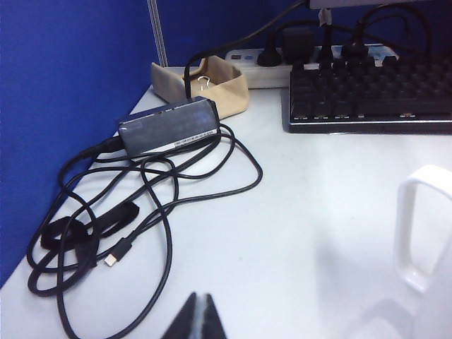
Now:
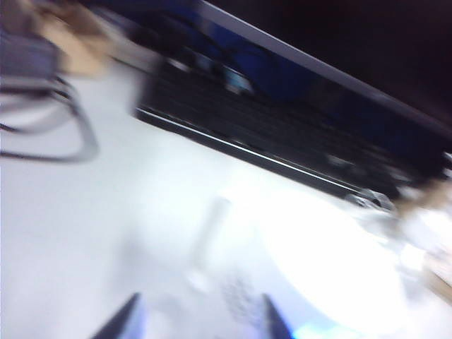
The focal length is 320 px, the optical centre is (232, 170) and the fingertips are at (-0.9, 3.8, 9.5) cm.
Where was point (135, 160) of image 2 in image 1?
[303, 172]
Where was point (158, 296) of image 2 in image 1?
[378, 303]
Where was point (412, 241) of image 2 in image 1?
out of view
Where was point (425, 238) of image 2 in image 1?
out of view
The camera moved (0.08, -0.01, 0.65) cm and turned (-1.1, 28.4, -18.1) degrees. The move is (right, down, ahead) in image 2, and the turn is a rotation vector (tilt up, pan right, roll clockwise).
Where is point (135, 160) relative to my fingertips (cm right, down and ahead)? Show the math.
In image 1: (303, 172)
Lens distortion: small
With the camera's turn undone = (303, 172) rotated by (1.1, -28.4, 18.1) degrees = (140, 162)
Shift in x = 140 - 135 = 5 px, too small to triangulate
Estimated depth ≈ 33.6 cm
Right of the camera = (x - centre x) · depth / focal length = (135 - 232) · 33.6 / 320 = -10.2 cm
Down from the camera = (y - centre y) · depth / focal length = (160 - 170) · 33.6 / 320 = -1.1 cm
Offset = (right, down, depth) - fingertips = (-10.2, -1.1, 33.6) - (-0.9, 3.8, 9.5) = (-9.3, -4.9, 24.1) cm
If I closed now, would that point be between the fingertips? no
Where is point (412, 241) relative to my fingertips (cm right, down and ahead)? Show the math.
In image 1: out of view, so can't triangulate
Estimated depth ≈ 28.7 cm
Right of the camera = (x - centre x) · depth / focal length = (412 - 232) · 28.7 / 320 = 16.1 cm
Down from the camera = (y - centre y) · depth / focal length = (241 - 170) · 28.7 / 320 = 6.4 cm
Offset = (right, down, depth) - fingertips = (16.1, 6.4, 28.7) - (-0.9, 3.8, 9.5) = (17.0, 2.6, 19.2) cm
If I closed now, would that point be between the fingertips? no
